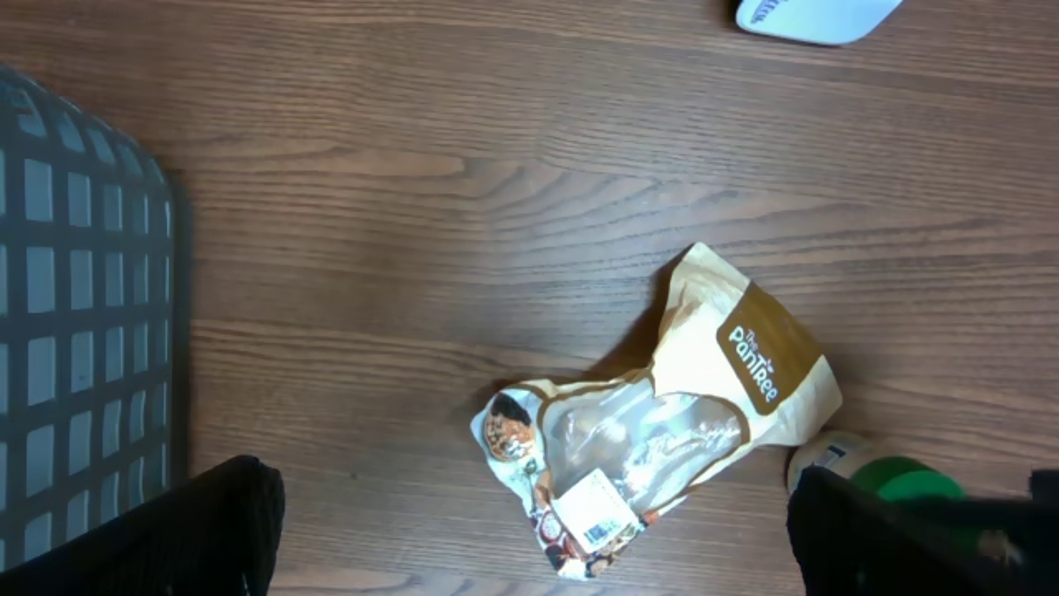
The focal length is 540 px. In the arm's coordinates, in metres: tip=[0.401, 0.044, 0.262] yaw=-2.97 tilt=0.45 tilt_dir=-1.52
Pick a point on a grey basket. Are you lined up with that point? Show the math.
Grey basket: at (86, 189)
Going straight down, the gripper lands at: (508, 345)
Error right in the picture ≈ -0.187 m
Error up in the picture ≈ 0.079 m
Picture right, in the arm's axes = (cos(yaw), sin(yaw)) = (cos(-2.97), sin(-2.97)) = (-0.985, -0.171)
Picture up, in the arm's axes = (-sin(yaw), cos(yaw)) = (0.171, -0.985)
Move = error right * picture right + error up * picture up = -0.187 * (-0.985, -0.171) + 0.079 * (0.171, -0.985) = (0.198, -0.046) m
New position = tip + move = (0.401, 0.044) + (0.198, -0.046) = (0.599, -0.002) m
Length of the move = sqrt(0.198^2 + (-0.046)^2) = 0.203 m
Lined up (within 0.02 m)? 0.203 >= 0.02, so no
